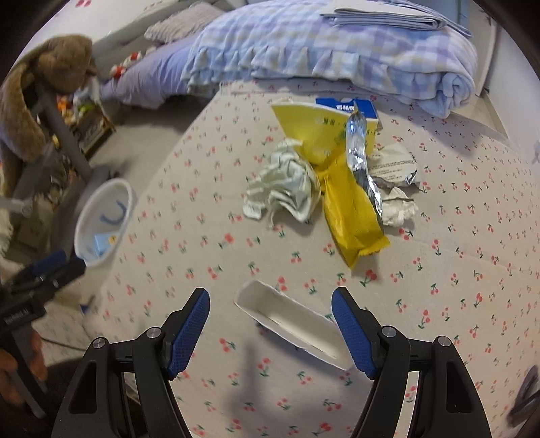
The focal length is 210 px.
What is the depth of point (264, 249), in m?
0.212
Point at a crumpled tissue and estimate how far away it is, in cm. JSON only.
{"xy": [283, 185], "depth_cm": 19.7}
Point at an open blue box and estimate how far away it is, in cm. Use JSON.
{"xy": [366, 108], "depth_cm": 24.5}
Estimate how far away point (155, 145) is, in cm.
86.9
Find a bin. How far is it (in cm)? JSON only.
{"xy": [101, 222], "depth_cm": 37.0}
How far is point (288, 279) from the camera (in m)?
0.196
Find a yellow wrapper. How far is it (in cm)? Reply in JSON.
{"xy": [351, 209], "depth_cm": 17.5}
